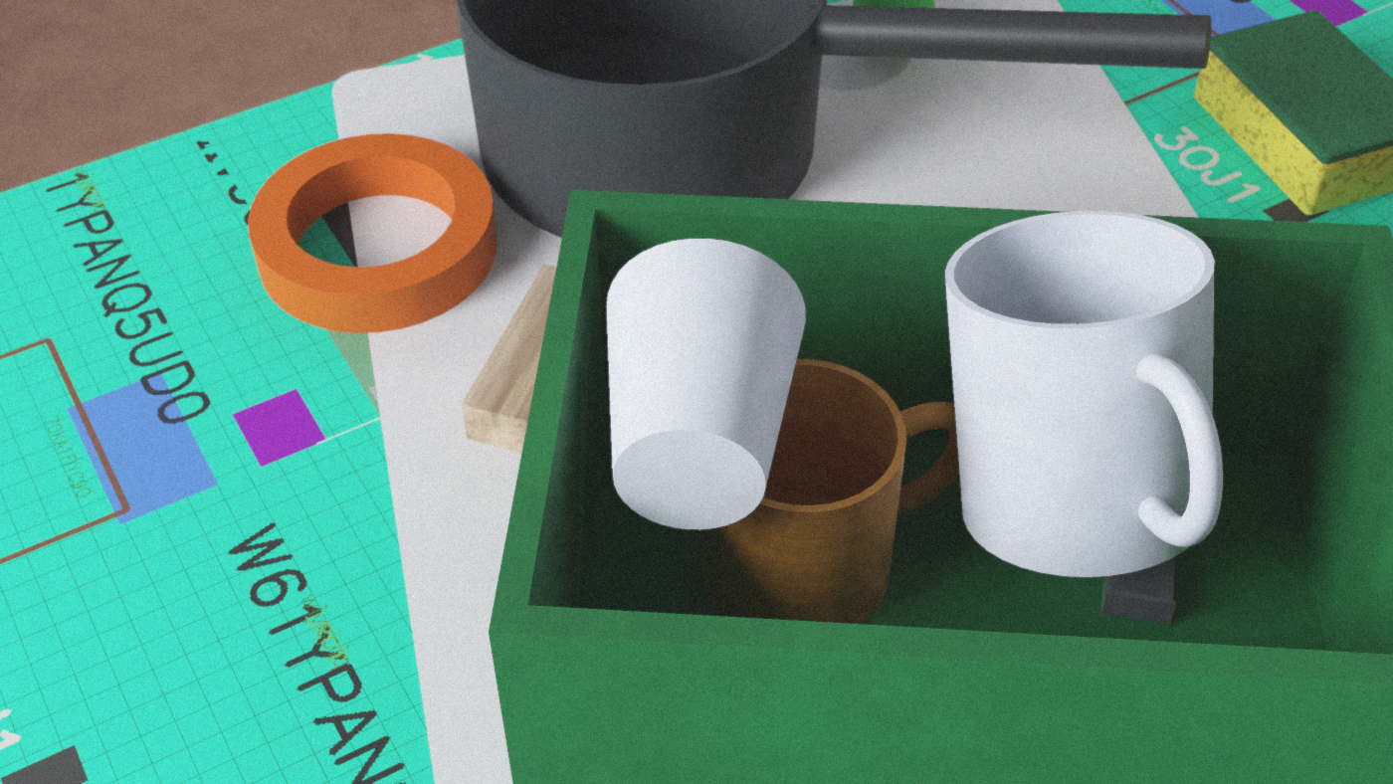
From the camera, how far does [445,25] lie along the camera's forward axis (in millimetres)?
2476

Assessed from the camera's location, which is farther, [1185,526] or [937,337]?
[937,337]

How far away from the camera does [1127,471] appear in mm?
576

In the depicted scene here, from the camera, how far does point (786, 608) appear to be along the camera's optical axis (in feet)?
2.074

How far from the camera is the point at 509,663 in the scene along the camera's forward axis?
52.2 centimetres

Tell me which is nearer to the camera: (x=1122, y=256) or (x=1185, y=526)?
(x=1185, y=526)

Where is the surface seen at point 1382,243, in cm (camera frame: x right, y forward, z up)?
(24.7, 62.4, 5.4)

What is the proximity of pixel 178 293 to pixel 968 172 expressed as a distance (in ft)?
1.231

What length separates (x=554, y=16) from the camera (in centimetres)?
87.9

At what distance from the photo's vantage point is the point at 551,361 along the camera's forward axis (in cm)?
58.6

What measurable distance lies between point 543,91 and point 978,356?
0.846 feet

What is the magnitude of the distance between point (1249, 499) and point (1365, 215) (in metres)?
0.199

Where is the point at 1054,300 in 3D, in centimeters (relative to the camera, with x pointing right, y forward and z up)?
(13.2, 64.0, 3.4)

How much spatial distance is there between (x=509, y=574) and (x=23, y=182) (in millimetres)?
1932

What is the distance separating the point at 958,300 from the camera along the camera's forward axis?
0.577 m

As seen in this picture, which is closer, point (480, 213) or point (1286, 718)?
point (1286, 718)

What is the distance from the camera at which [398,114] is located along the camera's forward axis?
0.870 metres

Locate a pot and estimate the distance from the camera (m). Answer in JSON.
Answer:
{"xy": [735, 108], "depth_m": 0.751}
